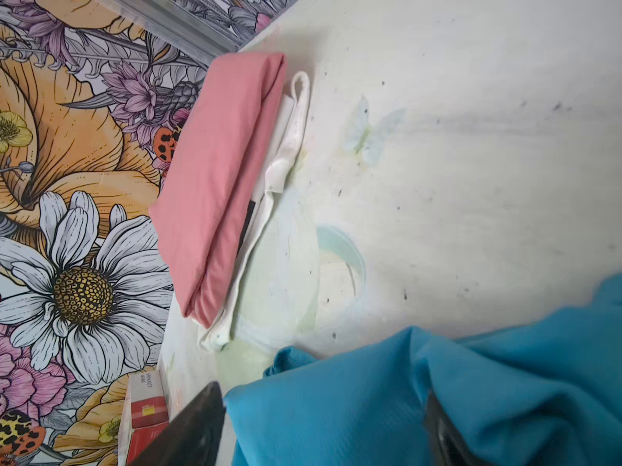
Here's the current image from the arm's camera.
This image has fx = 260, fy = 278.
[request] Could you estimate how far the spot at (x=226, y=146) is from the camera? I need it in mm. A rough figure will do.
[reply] 224
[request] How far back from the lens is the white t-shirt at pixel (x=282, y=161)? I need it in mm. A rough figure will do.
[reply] 217
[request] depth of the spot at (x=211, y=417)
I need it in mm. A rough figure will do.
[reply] 83
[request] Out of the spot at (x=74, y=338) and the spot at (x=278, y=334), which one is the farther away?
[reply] spot at (x=74, y=338)
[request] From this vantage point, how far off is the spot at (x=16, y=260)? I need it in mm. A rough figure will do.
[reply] 425
